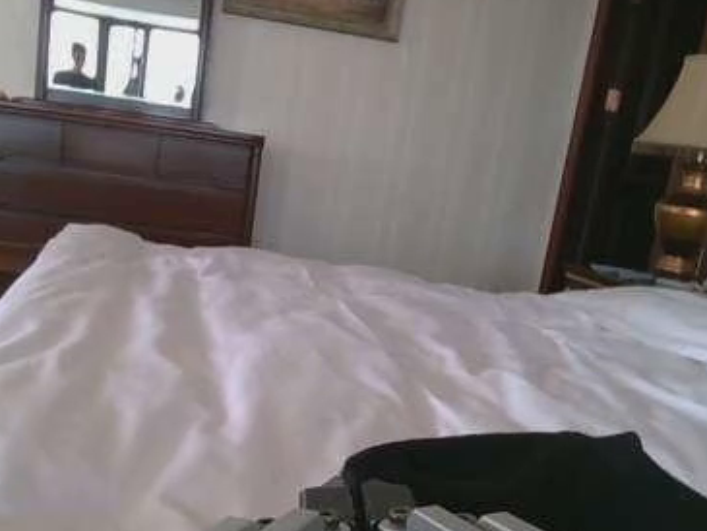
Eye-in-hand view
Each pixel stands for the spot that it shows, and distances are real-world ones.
From the point at x=694, y=305 to the point at x=157, y=328 it is 1.08 m.
The z-distance from the camera to the point at x=537, y=312 is 1.57 m.
Subtracting the depth of the point at x=694, y=247 from that of the point at x=229, y=200 gives 0.41 m.
The range from the camera to the point at x=157, y=328 is 0.88 m.
As the crow flies, the point at x=700, y=124 to the point at x=229, y=200 is 1.68 m.
Between the point at x=190, y=233 and the point at x=700, y=124, the one that comes first in depth is the point at x=700, y=124.
The distance between the lens and the point at x=694, y=305 is 1.50 m.
